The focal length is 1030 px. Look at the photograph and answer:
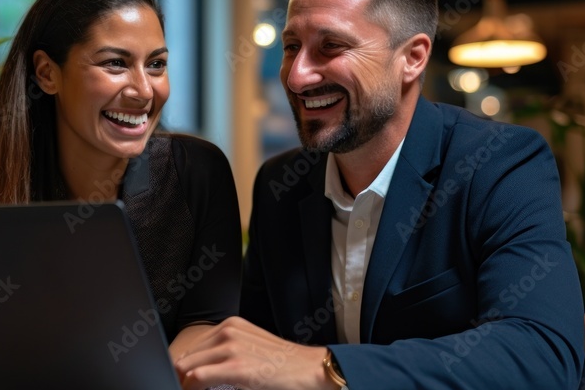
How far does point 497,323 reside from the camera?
1.24m

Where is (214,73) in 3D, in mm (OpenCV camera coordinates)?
(-694, -1082, 9139)

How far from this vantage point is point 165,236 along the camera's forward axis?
1755mm

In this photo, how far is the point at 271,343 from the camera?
1.11 meters

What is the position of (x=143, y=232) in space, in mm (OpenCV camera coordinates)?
(-255, 64, 1753)

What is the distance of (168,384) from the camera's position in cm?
99

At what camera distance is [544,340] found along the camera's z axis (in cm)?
124

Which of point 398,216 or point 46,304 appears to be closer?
point 46,304

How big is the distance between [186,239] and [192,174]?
0.42 ft

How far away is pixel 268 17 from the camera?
930cm

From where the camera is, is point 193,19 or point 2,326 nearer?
point 2,326

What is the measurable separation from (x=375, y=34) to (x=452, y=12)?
9995 mm

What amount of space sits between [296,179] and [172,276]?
27cm

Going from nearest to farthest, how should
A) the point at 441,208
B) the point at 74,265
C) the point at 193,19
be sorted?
the point at 74,265, the point at 441,208, the point at 193,19

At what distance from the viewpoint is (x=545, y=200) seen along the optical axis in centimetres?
146

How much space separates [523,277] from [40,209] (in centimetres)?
65

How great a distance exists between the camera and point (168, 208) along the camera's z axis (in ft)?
5.84

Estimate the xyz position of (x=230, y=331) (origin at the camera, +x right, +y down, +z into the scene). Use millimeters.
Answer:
(-66, 145, 1100)

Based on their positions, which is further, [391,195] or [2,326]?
[391,195]

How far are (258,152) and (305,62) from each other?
315 inches

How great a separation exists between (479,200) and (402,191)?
0.12 meters

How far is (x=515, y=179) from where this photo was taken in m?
1.48

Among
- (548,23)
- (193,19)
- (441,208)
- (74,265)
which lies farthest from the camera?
(548,23)
